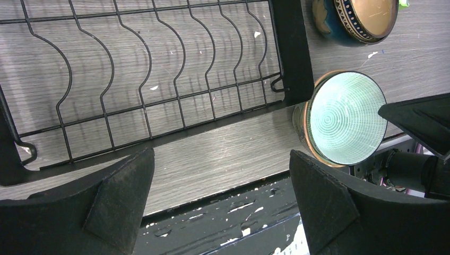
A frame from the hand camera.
Which side would I find the green bowl at column 347, row 117 on relative to my fingers, left or right? -> right
Teleop check — nudging the hand 9 in forward, would it still be short of the green bowl at column 347, row 117? Yes or no? -> No.
